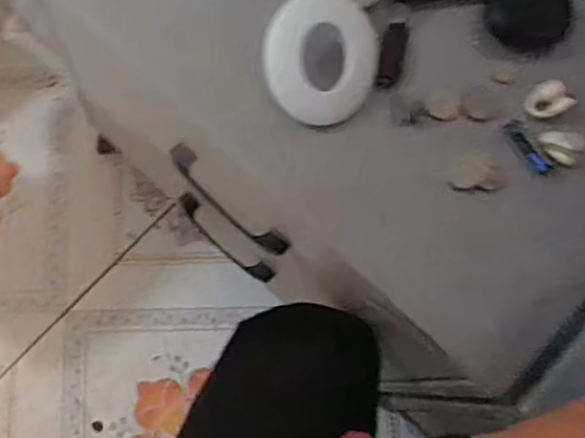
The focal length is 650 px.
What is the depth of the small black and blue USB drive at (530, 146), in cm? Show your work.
Opposite edges: (506, 123), (549, 174)
Physical span ~ 4.7 cm
Span in the image = sqrt((549 - 506)**2 + (174 - 123)**2) = 67 px
Depth = focal length * physical span / span in the image = 650 * 4.7 / 67 = 45.6 cm
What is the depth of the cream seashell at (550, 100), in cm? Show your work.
Opposite edges: (526, 114), (567, 87)
Physical span ~ 3.5 cm
Span in the image = sqrt((567 - 526)**2 + (114 - 87)**2) = 49 px
Depth = focal length * physical span / span in the image = 650 * 3.5 / 49 = 46.4 cm
